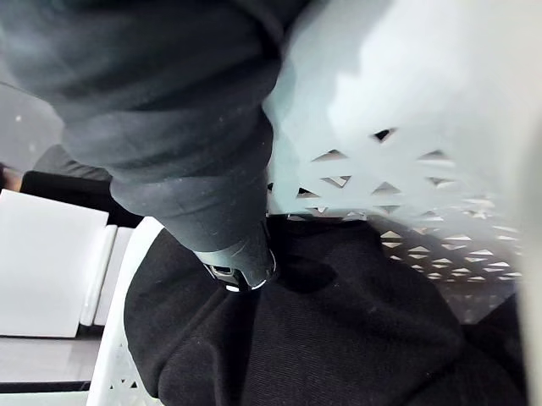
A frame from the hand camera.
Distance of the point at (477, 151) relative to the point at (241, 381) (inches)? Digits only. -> 4.1
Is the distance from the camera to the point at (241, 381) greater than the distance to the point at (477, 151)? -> Yes
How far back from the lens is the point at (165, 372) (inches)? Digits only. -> 4.5
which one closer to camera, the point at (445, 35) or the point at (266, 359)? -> point at (445, 35)
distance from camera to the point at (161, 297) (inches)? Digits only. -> 5.0
